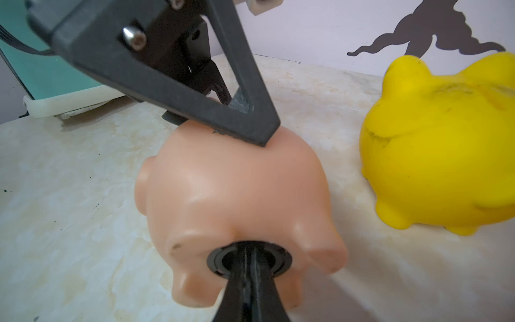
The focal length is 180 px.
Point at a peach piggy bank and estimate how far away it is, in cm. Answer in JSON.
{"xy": [220, 191], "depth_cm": 7.7}
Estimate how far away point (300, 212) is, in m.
0.082
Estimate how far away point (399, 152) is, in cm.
12.9
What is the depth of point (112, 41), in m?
0.063
